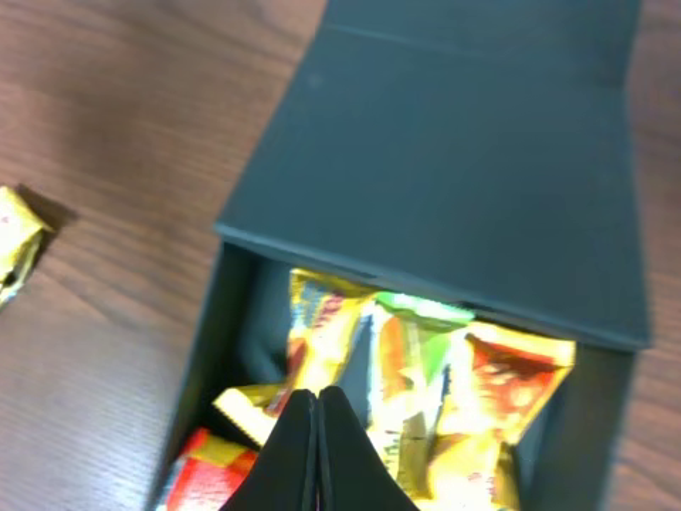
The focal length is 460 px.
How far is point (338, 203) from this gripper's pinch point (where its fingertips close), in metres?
0.150

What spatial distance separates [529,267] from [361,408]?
133mm

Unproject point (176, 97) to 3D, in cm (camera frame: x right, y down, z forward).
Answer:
(-11.6, -11.2, 31.7)

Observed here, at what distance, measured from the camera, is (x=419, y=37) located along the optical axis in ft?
1.016

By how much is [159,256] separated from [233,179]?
0.072 meters

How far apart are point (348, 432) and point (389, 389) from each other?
0.181 meters

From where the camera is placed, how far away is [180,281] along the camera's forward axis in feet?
0.990

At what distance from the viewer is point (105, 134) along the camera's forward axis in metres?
0.317

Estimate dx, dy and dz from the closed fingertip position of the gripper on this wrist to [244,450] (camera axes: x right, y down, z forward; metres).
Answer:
(-0.046, 0.072, 0.152)

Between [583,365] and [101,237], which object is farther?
[101,237]

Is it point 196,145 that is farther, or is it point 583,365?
point 196,145

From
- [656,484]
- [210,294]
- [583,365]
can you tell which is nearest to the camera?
[210,294]

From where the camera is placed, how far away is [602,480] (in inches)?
8.03

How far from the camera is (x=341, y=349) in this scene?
262 mm

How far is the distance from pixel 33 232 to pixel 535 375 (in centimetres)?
31.9

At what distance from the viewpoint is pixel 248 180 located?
0.236 meters

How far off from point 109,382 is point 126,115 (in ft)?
0.609

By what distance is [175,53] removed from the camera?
1.054 ft

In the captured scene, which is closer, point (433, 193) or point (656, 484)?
point (433, 193)

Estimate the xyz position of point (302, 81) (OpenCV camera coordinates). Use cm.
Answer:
(-2.4, -10.7, 28.2)

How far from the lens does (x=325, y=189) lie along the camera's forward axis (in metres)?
0.237

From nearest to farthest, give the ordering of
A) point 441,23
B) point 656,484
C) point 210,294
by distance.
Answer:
point 210,294 < point 656,484 < point 441,23

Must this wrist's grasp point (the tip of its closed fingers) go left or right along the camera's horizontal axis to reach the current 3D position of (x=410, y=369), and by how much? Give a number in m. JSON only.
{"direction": "right", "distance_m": 0.043}

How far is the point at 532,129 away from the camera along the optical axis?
27.1 cm

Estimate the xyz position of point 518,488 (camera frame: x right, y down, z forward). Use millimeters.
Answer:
(103, 135, 273)

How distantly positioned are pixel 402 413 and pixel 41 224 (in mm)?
258

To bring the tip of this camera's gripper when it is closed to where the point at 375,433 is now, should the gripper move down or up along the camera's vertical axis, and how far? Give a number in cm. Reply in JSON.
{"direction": "down", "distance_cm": 6.0}
